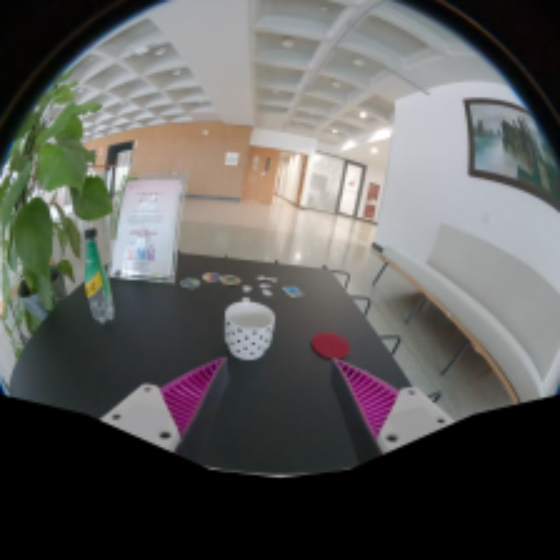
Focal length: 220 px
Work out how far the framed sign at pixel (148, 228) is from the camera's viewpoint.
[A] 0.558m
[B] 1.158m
[A] 0.558m
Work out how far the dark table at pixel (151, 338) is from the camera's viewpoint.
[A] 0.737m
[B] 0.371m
[B] 0.371m
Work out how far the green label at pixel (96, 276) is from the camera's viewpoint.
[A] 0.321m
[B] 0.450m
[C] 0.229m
[A] 0.321m
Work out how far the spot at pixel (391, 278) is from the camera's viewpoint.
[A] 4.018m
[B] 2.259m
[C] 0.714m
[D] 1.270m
[B] 2.259m
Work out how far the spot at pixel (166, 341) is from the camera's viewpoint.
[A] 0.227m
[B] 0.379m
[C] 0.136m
[B] 0.379m
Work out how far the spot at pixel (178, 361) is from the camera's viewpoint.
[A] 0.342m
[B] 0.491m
[A] 0.342m
